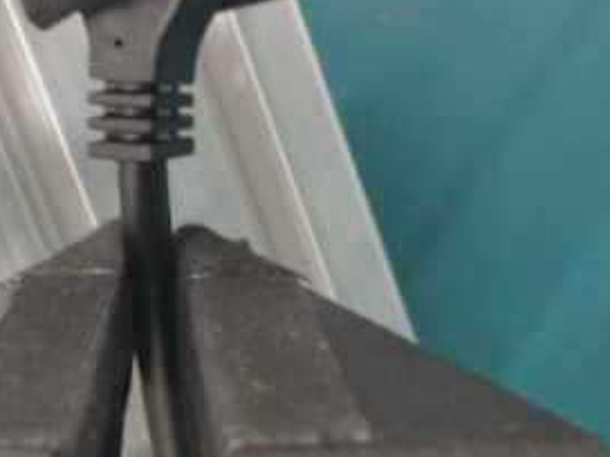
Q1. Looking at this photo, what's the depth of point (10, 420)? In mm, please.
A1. 100 mm

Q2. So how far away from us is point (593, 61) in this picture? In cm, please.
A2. 26.4 cm

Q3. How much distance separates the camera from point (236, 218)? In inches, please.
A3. 8.3 in

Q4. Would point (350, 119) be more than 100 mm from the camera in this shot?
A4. Yep

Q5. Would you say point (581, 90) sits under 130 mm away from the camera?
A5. Nope

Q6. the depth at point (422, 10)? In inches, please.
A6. 9.9 in

